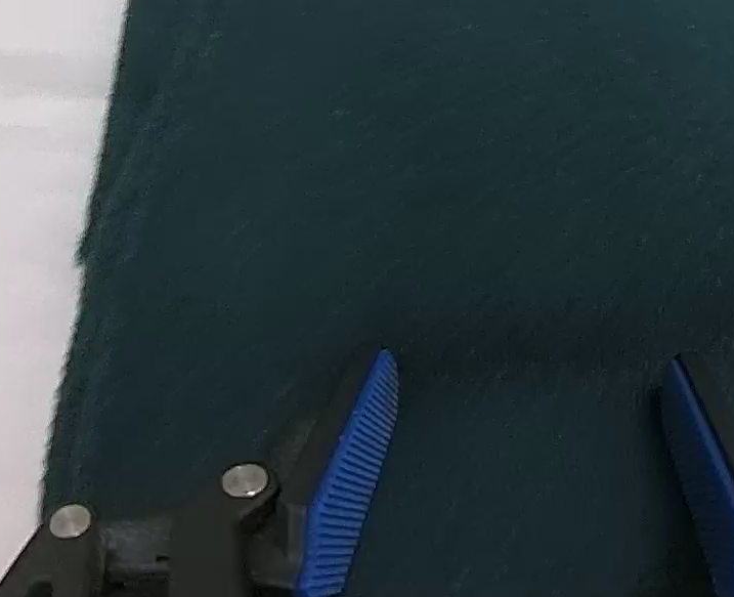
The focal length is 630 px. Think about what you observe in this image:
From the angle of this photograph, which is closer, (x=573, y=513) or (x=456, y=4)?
(x=573, y=513)

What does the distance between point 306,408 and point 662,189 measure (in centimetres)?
8.8

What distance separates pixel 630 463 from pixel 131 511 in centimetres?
9.0

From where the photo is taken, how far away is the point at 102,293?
0.121 meters

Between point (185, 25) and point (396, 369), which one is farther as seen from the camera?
point (185, 25)

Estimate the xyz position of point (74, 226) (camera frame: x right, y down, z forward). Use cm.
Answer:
(-7.7, -1.5, 15.1)

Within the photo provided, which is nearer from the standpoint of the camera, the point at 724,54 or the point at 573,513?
the point at 573,513

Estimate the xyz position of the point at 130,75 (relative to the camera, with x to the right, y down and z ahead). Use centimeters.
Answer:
(-6.6, -5.5, 15.3)

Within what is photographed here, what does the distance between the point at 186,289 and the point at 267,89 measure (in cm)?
5.4

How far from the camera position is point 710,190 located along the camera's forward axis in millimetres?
124

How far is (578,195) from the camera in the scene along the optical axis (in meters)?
0.125

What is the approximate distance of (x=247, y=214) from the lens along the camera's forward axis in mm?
128

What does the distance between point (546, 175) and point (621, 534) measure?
0.075m

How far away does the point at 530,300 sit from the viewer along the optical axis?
0.386 feet

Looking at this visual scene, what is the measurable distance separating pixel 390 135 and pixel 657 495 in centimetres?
9.3

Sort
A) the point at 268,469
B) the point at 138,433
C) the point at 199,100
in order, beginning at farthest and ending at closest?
the point at 199,100 → the point at 138,433 → the point at 268,469

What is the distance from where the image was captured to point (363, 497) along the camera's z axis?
9.7 centimetres

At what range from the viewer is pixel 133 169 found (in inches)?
5.28

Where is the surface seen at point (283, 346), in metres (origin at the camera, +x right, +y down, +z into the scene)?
(-0.016, 0.009, 0.116)

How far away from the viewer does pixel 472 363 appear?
0.116m

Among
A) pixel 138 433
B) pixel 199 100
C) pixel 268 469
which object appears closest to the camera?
pixel 268 469

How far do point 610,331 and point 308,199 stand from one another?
0.066 m

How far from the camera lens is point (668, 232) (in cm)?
12.1
